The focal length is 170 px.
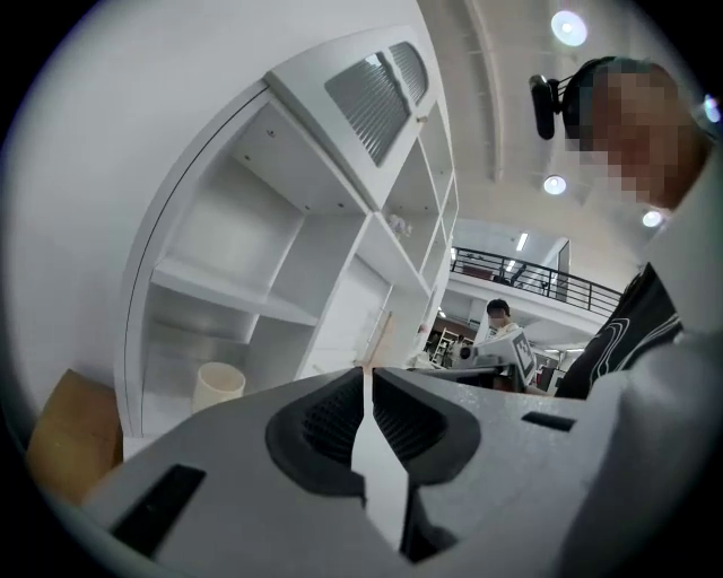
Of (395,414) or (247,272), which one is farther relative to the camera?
(247,272)

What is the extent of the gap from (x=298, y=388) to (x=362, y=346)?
0.928 m

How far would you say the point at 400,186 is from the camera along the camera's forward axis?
0.624 m

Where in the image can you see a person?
(497, 317)

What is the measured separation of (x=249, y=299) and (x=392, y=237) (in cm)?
35.1

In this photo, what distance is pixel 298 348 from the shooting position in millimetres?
313

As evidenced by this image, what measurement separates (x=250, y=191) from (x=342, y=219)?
0.800ft

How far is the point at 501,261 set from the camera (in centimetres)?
415.0

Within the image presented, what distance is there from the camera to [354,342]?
2.899 ft

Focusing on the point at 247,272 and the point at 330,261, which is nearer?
the point at 330,261

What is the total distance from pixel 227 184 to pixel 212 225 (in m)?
0.099

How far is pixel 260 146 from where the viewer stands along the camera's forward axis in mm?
214

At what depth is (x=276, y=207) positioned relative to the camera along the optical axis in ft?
1.318

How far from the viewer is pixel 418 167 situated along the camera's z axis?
0.501 metres

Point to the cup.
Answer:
(216,385)

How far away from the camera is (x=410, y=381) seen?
0.272 ft

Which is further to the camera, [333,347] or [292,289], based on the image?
[333,347]

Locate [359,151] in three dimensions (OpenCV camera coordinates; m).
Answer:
(-0.006, -0.230, 0.243)

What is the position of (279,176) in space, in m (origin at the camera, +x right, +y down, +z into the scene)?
(-0.176, -0.235, 0.302)
